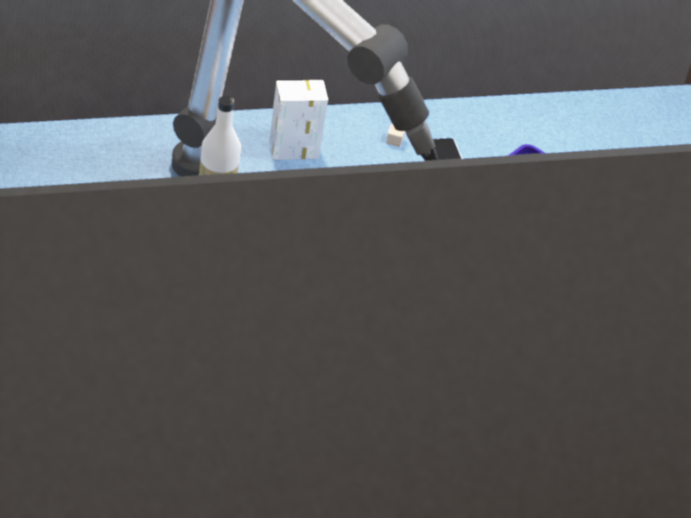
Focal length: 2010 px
<question>Guess how far pixel (275,216) is from the lens. Give it in meters. Use a full sentence.</question>
<answer>Looking through the camera, pixel (275,216) is about 3.43 metres away.</answer>
<question>camera to pixel (295,129) distance pls
Give it in meters. Use a full sentence.</question>
<answer>The scene depth at pixel (295,129) is 4.15 metres.</answer>
<question>Range to the block at (395,137)? Give it in meters. Use a full sentence.</question>
<answer>The block at (395,137) sits 4.27 metres from the camera.</answer>
<question>What's the depth to the box at (298,120)? Give it in meters. Use a full sentence.</question>
<answer>The camera is separated from the box at (298,120) by 4.14 metres.</answer>
<question>quick q: pixel (68,233) under 8 metres from the cam? Reply YES or NO.</question>
<answer>YES</answer>
<question>Which object lies further away from the lens, pixel (411,225) or pixel (421,488)? Use a full sentence.</question>
<answer>Between pixel (421,488) and pixel (411,225), the one that lies farther from the camera is pixel (421,488).</answer>
